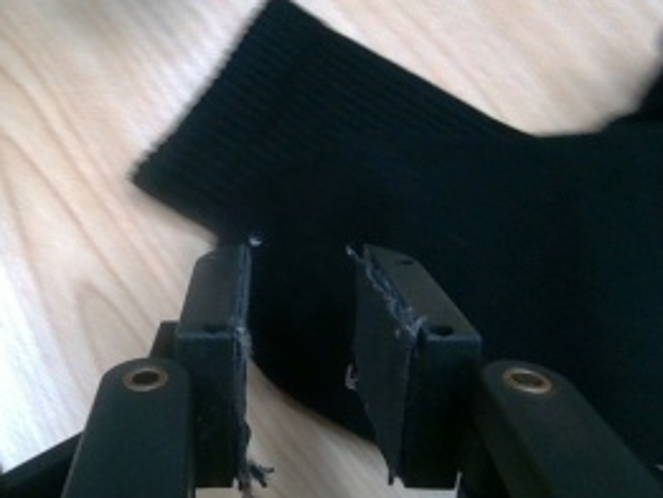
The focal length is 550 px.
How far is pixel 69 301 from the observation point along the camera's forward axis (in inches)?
4.88

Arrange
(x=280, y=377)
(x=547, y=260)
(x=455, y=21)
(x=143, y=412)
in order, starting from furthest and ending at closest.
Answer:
(x=455, y=21) → (x=547, y=260) → (x=280, y=377) → (x=143, y=412)

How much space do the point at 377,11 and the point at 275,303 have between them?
0.11m

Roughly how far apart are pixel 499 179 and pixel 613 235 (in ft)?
0.10

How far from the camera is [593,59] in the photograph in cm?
19.2

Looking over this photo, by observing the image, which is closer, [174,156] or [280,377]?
[280,377]

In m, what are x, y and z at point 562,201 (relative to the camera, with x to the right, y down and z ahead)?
(0.056, -0.011, 0.147)

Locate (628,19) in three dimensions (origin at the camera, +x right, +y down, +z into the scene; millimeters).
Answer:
(97, -76, 203)

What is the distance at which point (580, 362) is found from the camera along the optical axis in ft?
0.41

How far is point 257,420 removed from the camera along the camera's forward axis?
12.4 centimetres

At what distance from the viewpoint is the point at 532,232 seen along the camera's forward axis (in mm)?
142

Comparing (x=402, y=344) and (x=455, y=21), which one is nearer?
(x=402, y=344)

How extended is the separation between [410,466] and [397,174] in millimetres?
82

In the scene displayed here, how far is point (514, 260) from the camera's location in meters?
0.14

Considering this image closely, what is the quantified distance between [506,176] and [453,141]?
0.02 m

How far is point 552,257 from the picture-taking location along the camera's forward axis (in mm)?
138

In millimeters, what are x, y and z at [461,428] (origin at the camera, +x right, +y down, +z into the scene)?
(17, 24, 78)

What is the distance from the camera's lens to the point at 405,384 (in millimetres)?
77

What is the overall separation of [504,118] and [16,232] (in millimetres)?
141

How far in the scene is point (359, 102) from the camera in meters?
0.16

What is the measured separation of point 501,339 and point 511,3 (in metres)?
0.12

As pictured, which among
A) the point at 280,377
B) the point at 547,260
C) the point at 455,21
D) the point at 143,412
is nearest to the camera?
the point at 143,412

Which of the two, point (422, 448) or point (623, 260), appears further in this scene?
point (623, 260)
